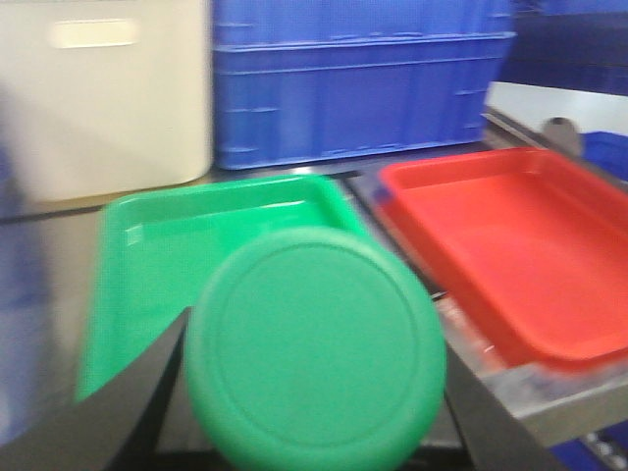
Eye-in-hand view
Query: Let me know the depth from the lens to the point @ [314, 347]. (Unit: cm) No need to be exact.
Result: approx. 7 centimeters
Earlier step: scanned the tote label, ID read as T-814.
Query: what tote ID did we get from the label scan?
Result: T-814
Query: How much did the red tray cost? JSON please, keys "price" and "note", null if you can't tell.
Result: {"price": null, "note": "can't tell the price from a photo"}
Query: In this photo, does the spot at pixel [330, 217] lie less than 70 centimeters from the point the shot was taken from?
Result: yes
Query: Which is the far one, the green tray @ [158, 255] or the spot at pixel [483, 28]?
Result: the spot at pixel [483, 28]
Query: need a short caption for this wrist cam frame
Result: Round green object in front of colored bins
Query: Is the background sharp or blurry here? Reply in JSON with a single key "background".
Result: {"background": "blurry"}
